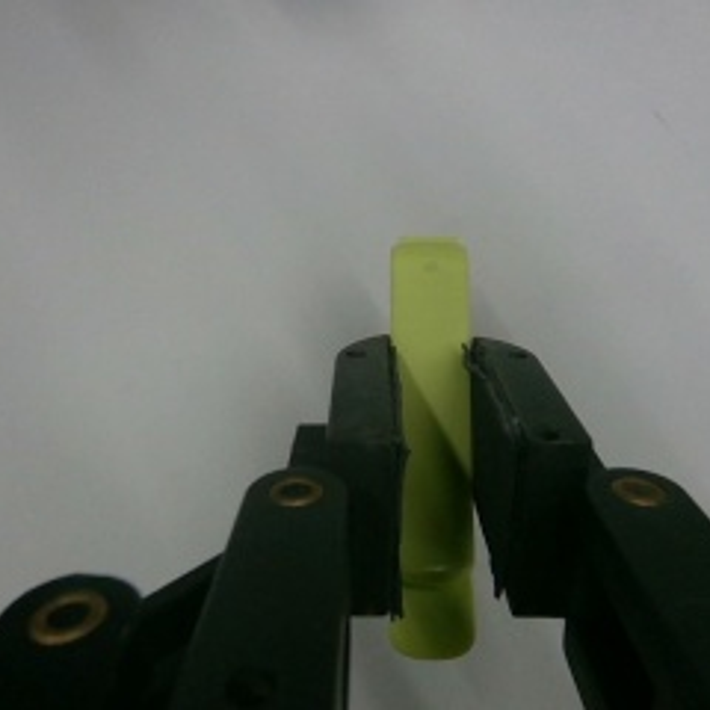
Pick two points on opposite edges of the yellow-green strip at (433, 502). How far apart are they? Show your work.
Actual size ≈ 6.6 cm
Edges: (433, 238), (433, 658)
Apparent size = 658 - 238 = 420 px
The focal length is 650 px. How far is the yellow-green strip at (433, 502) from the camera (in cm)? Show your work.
Depth = focal length × actual size / apparent size = 650 × 6.6 / 420 = 10.2 cm
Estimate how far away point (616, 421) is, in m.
0.132
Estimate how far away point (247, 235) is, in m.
0.143
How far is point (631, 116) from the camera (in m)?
0.156
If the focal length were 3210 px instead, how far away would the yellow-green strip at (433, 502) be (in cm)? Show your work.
Depth = focal length × actual size / apparent size = 3210 × 6.6 / 420 = 50.4 cm
